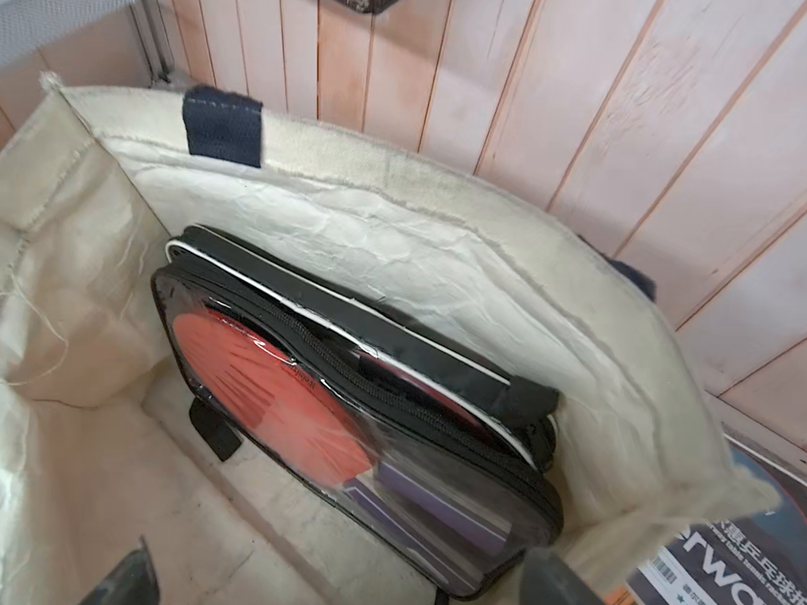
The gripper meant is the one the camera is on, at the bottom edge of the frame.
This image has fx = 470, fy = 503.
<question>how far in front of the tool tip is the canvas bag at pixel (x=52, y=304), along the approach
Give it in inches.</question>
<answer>~6.2 in.</answer>
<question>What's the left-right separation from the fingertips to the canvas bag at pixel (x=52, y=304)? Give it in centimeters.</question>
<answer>Left by 15.7 cm.</answer>
